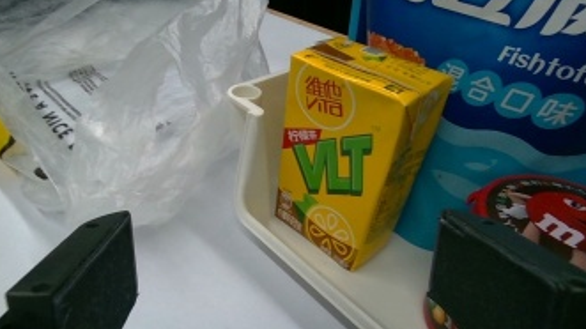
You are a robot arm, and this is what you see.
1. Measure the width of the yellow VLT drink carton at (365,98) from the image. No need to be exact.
About 0.07 m
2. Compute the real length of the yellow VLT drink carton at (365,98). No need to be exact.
About 0.11 m
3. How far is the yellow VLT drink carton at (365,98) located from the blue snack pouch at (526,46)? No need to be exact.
About 0.07 m
